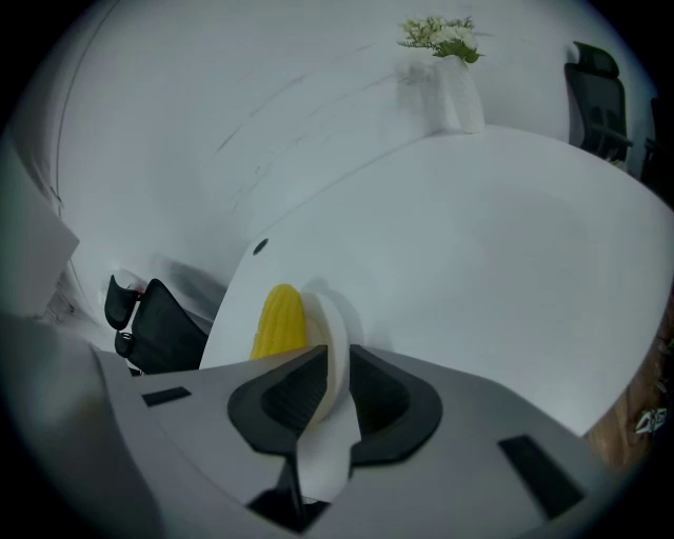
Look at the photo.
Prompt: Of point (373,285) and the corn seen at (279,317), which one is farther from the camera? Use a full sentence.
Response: Given the corn seen at (279,317) and point (373,285), the farther one from the lens is point (373,285).

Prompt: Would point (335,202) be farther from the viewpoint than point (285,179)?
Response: no

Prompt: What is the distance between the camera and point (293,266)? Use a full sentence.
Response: Seen from the camera, point (293,266) lies at a depth of 28.7 cm.

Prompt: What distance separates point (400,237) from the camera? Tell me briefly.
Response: Along the camera's viewing axis, point (400,237) is 19.0 cm out.

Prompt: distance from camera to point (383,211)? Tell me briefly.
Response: The range from the camera to point (383,211) is 24.5 cm.

